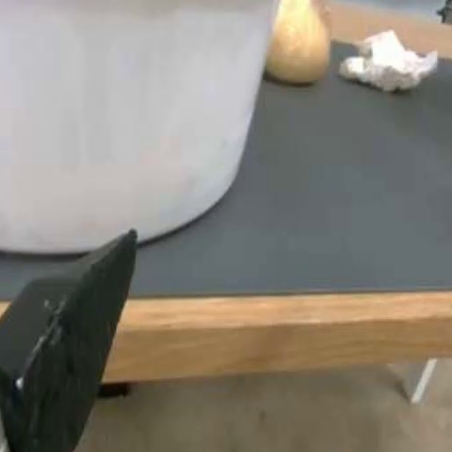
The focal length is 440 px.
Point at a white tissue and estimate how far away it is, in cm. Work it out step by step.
Pixel: (386, 65)
Opposite edges: (358, 50), (429, 74)
Size in pixels = sqrt((429 - 358)^2 + (74 - 50)^2) = 75 px
Real size ≈ 7.2 cm
Depth = focal length * real size / size in pixels = 440 * 7.2 / 75 = 42.2 cm
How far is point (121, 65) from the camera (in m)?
0.14
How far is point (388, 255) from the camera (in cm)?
22.3
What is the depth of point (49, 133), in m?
0.14
